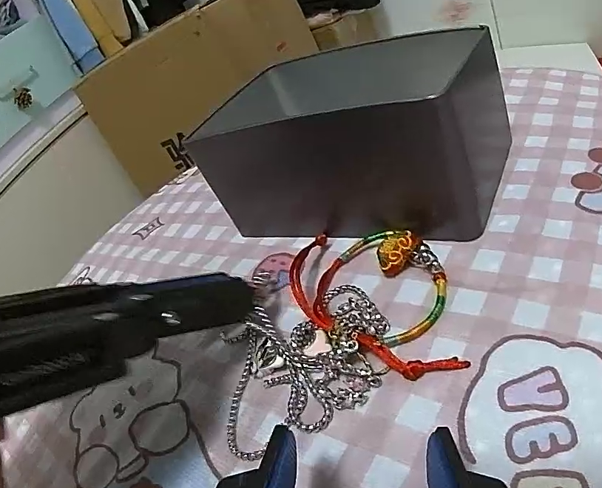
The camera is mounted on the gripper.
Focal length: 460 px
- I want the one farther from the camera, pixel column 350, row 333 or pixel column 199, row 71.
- Pixel column 199, row 71
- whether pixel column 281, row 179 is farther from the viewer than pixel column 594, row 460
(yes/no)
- Yes
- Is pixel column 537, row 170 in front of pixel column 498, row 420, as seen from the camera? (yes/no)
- No
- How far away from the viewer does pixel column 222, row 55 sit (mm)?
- 763 millimetres
